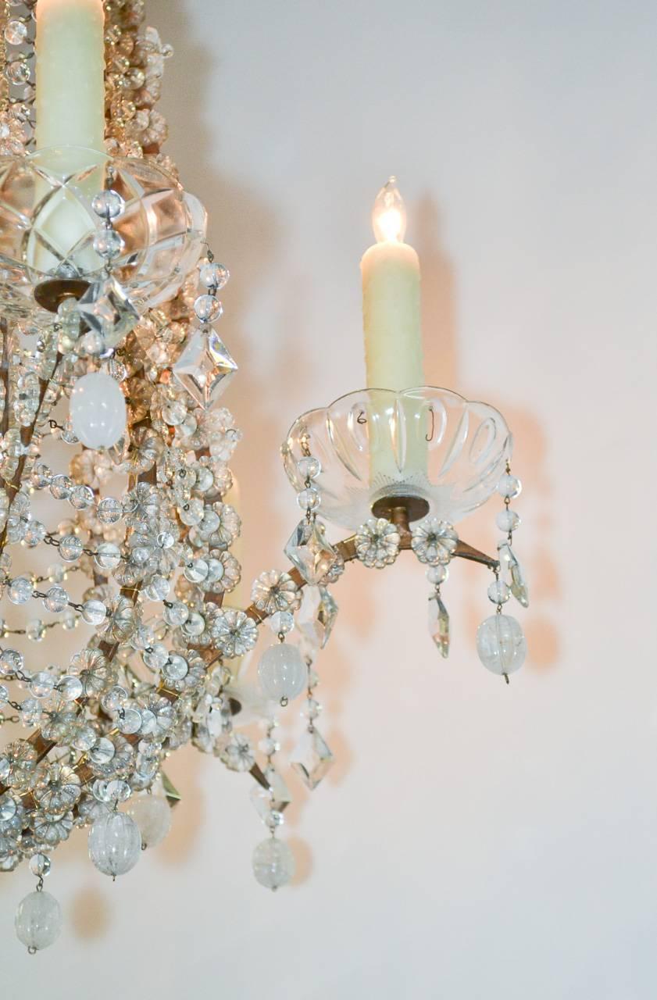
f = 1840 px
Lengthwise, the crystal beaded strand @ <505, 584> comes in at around 9.6 cm.
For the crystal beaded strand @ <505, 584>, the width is 1.7 cm.
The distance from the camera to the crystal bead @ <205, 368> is 76.0 cm.
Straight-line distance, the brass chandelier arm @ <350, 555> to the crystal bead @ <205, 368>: 13.1 cm.
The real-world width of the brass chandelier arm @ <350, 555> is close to 1.0 cm.
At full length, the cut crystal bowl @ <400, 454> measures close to 10.4 cm.
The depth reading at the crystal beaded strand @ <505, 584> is 82.3 cm.
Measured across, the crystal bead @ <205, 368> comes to 2.6 cm.
